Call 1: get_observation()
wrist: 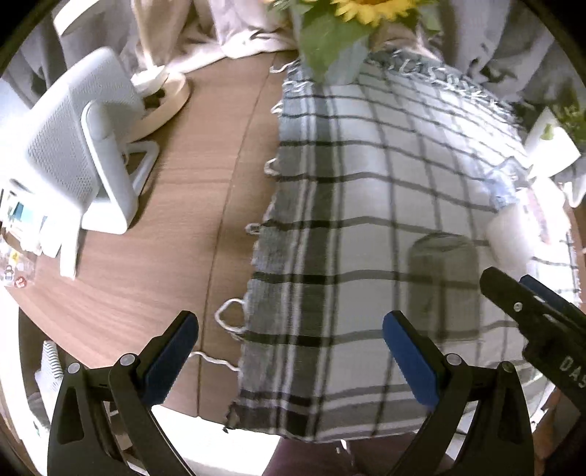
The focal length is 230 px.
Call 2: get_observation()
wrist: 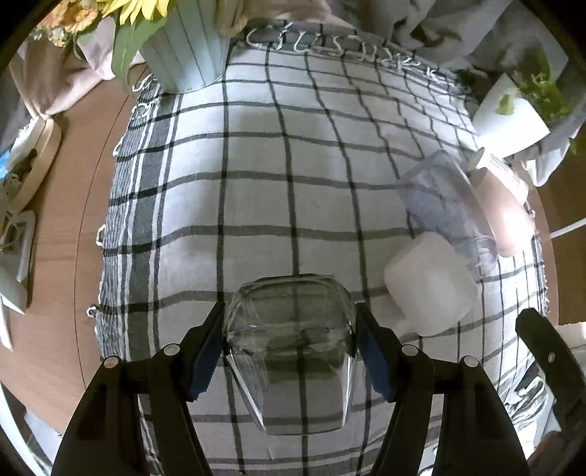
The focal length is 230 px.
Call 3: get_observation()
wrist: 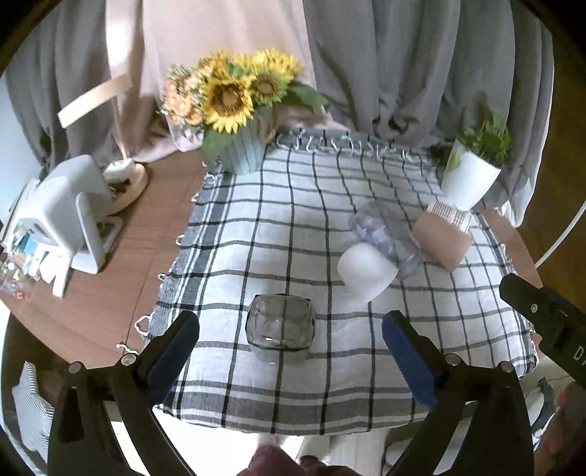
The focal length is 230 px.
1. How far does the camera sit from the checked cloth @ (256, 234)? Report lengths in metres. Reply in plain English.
Its depth is about 0.366 meters.
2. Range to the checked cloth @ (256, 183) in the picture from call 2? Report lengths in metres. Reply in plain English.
0.194 meters from the camera.
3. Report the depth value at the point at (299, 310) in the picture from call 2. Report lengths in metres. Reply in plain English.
The camera is 0.093 meters from the point at (299, 310) in the picture from call 2.
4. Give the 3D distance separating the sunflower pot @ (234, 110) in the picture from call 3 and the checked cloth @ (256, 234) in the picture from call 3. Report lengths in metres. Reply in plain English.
About 0.205 meters.
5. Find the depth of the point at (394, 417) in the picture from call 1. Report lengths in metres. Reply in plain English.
0.151 meters, roughly.
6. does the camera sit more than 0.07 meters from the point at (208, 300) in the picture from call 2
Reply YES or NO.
YES
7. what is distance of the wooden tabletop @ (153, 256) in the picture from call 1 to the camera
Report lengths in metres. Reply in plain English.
Looks like 0.209 meters.
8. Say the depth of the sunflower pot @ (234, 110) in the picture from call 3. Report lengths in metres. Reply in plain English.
0.290 meters, roughly.
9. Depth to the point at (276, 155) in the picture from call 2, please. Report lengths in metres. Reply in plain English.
Its depth is about 0.205 meters.
